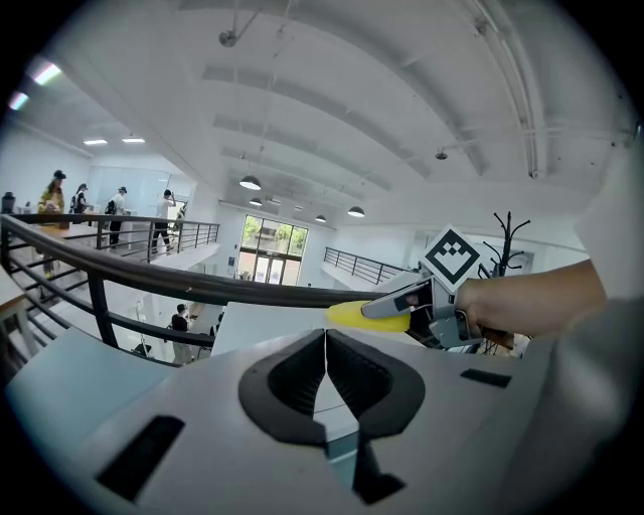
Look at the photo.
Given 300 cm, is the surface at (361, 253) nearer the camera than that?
No
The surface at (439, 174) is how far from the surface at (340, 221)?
About 431 cm
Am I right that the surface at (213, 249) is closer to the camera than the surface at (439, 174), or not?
No
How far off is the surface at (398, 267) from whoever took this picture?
About 455 cm
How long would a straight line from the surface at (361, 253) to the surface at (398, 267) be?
About 152 cm
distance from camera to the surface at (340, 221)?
About 677 cm
